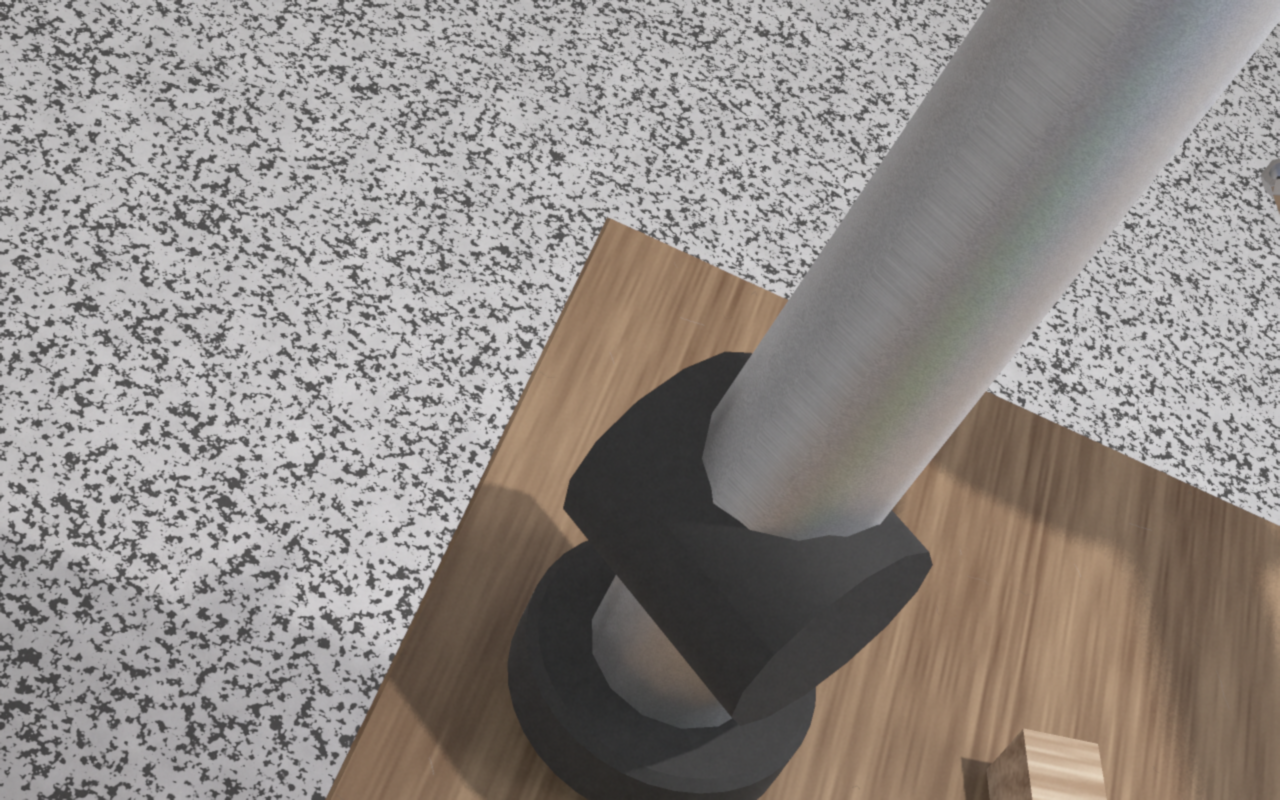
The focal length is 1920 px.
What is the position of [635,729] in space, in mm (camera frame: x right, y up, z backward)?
(-2, -127, -738)

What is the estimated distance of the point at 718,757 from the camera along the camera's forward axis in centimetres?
74.2

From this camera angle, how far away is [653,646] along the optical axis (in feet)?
2.36

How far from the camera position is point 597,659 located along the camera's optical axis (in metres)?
0.75

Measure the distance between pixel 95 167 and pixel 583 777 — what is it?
1.35 meters

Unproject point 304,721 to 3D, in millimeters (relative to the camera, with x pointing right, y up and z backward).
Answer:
(-279, -268, -1598)

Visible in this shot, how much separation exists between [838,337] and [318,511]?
118.3cm

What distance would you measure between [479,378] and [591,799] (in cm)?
118.3

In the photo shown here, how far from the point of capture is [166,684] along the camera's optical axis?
157.9 cm

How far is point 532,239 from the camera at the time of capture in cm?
206.2

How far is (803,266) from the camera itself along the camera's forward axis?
217.7cm

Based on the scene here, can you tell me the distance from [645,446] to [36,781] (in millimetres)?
973

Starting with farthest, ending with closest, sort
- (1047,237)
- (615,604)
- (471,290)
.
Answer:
(471,290) → (615,604) → (1047,237)

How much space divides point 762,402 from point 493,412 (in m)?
1.25

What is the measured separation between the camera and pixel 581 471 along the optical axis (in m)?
0.70

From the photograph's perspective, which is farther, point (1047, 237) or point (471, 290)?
point (471, 290)

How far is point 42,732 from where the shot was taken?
1517 mm

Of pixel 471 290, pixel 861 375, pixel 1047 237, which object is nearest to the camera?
pixel 1047 237

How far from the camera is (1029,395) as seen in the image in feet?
7.08

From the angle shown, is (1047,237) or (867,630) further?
(867,630)

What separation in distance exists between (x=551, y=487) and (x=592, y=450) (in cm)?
15.9

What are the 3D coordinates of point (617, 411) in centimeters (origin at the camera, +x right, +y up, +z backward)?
(-1.0, -0.5, -89.1)
